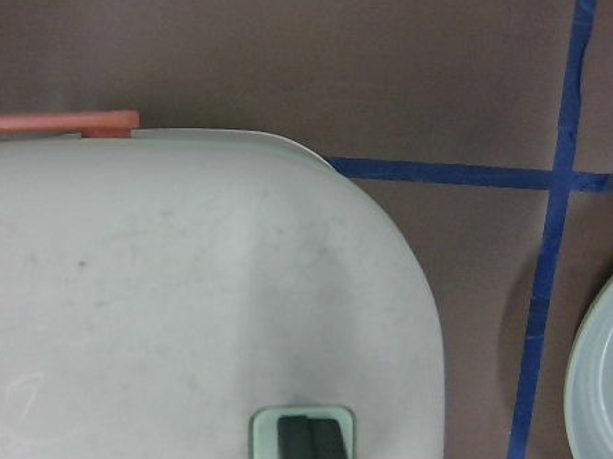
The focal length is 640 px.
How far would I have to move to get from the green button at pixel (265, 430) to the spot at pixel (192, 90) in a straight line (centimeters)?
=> 20.7 centimeters
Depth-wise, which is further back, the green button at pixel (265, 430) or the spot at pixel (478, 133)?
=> the spot at pixel (478, 133)
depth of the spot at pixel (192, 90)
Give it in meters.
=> 0.317 meters
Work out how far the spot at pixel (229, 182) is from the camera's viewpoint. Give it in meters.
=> 0.152 meters
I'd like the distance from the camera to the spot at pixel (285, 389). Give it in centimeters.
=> 15.2 centimeters
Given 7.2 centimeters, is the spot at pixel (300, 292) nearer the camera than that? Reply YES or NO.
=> NO
